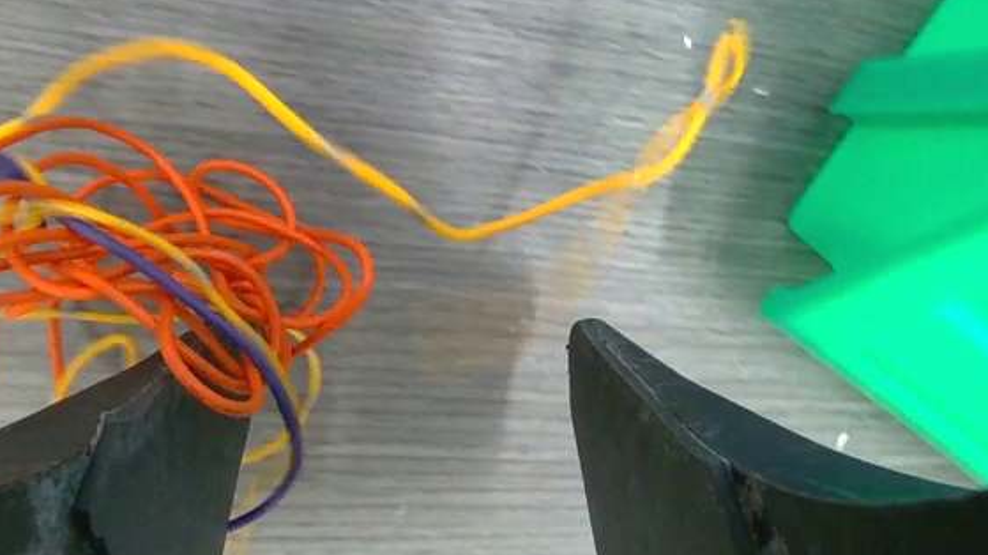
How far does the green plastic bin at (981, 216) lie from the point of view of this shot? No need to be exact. 120 millimetres
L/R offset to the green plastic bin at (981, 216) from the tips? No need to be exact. 91 millimetres to the right
